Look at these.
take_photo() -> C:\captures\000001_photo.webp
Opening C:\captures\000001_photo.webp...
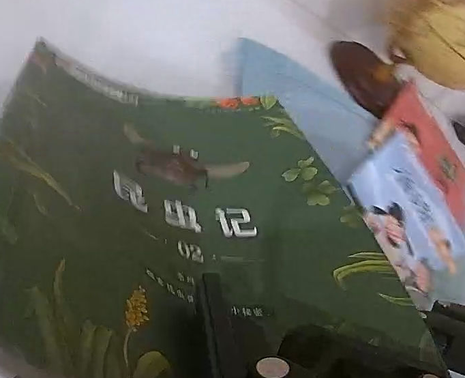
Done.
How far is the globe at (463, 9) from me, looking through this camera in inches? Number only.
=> 12.6
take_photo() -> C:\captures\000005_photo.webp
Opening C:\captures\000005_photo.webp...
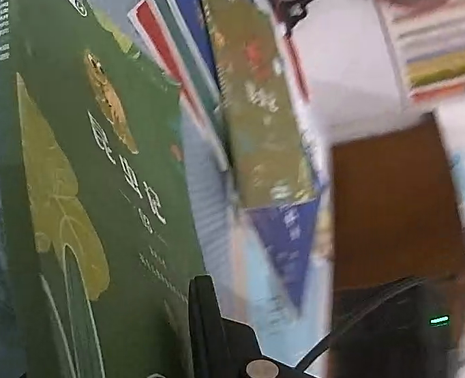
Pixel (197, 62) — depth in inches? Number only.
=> 12.7
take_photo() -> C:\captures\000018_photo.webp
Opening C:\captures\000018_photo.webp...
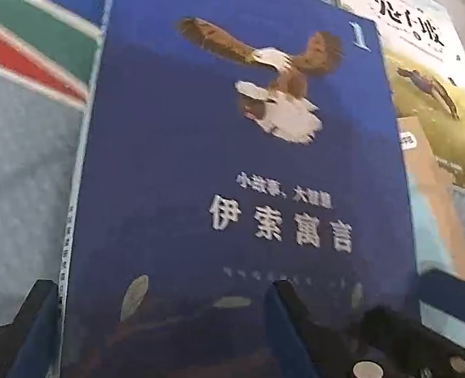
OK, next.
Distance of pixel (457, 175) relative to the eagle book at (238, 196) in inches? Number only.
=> 7.5
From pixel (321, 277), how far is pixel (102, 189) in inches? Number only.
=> 3.6
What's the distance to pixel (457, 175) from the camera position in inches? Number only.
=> 10.4
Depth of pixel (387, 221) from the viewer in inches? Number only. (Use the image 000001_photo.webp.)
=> 12.8
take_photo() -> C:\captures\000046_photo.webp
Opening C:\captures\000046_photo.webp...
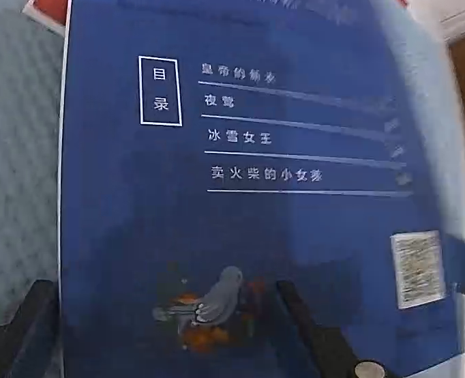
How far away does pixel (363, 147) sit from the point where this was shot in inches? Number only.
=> 6.5
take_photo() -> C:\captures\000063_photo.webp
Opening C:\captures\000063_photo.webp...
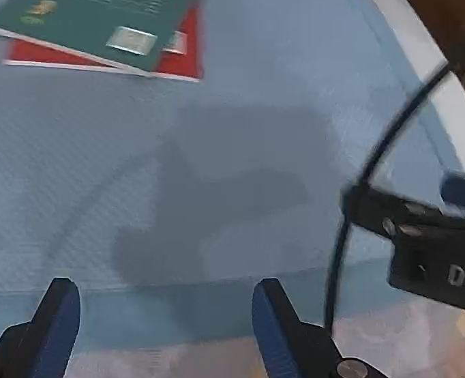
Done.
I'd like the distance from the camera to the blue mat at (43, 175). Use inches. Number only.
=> 10.3
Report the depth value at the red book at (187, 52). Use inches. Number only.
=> 13.8
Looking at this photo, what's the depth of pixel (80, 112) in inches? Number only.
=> 11.6
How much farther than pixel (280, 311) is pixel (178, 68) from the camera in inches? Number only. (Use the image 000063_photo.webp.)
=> 9.2
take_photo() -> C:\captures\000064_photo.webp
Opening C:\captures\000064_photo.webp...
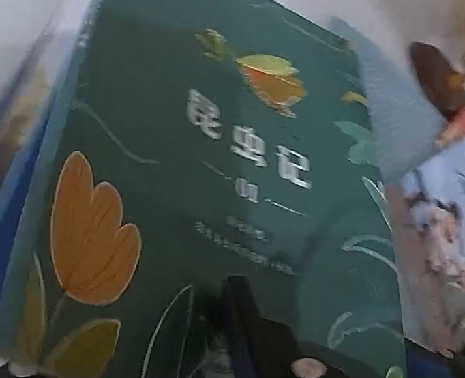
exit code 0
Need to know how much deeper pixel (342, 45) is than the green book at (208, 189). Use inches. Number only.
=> 4.4
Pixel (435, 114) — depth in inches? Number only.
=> 16.2
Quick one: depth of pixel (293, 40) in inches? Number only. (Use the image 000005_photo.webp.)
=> 28.4
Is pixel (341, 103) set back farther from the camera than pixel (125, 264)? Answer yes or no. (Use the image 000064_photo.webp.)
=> Yes.
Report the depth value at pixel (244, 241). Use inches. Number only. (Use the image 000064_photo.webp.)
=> 5.7
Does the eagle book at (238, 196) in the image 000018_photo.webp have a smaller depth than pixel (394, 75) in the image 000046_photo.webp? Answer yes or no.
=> Yes.
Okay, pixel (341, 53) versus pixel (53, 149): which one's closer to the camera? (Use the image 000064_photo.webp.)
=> pixel (53, 149)
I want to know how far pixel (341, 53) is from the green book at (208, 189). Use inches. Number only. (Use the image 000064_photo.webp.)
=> 6.2
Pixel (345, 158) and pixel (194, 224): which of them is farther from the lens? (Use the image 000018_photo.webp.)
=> pixel (345, 158)
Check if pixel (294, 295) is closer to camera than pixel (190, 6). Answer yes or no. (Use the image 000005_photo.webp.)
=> No.
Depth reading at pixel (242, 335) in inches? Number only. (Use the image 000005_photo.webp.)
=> 4.1
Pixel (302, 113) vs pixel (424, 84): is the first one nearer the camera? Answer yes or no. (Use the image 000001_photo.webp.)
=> Yes.
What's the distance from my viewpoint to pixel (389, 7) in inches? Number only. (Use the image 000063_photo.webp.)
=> 20.4
